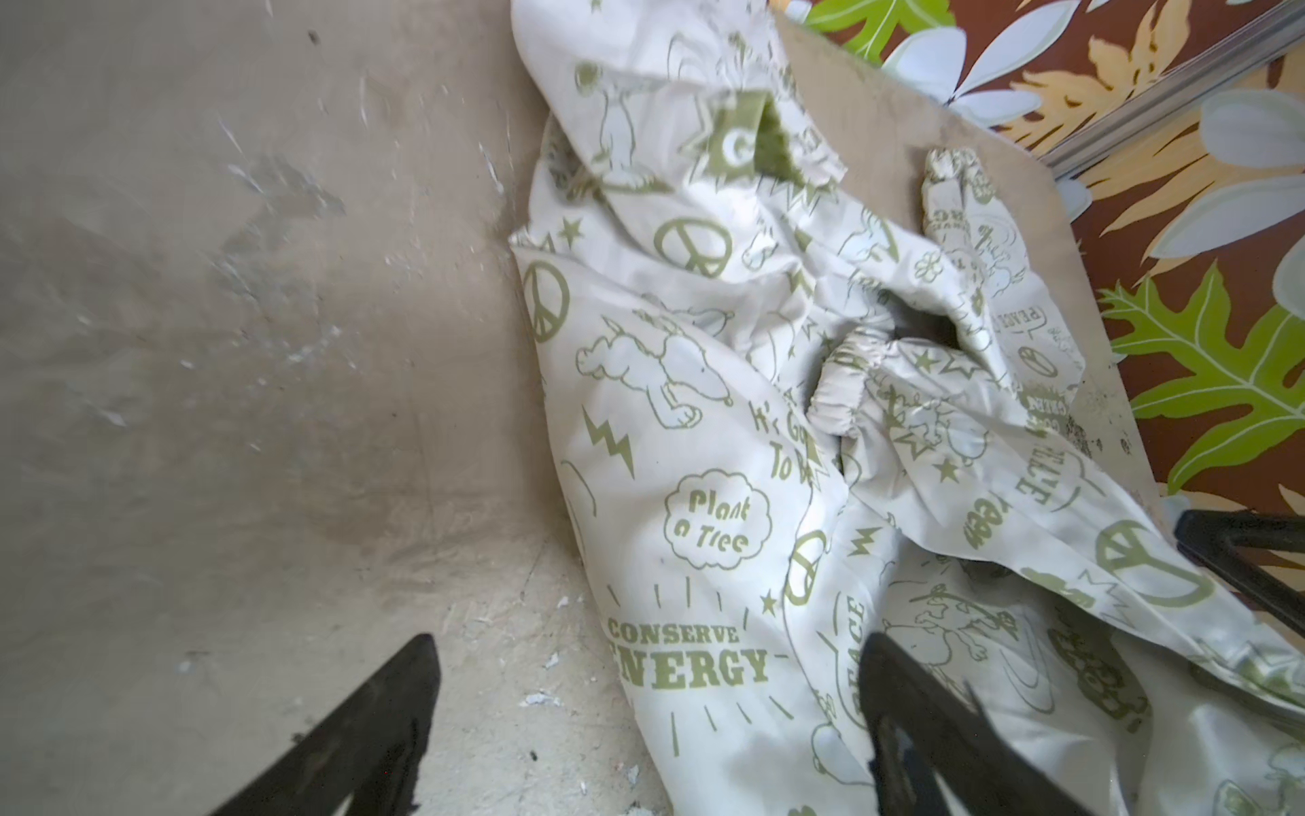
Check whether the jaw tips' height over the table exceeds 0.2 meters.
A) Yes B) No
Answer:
B) No
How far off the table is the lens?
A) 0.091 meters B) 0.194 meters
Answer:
B) 0.194 meters
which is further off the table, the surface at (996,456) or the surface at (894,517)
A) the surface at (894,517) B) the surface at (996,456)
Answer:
B) the surface at (996,456)
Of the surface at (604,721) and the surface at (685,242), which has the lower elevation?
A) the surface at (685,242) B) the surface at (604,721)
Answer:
B) the surface at (604,721)
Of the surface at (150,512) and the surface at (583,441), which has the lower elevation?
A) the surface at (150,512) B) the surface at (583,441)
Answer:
A) the surface at (150,512)
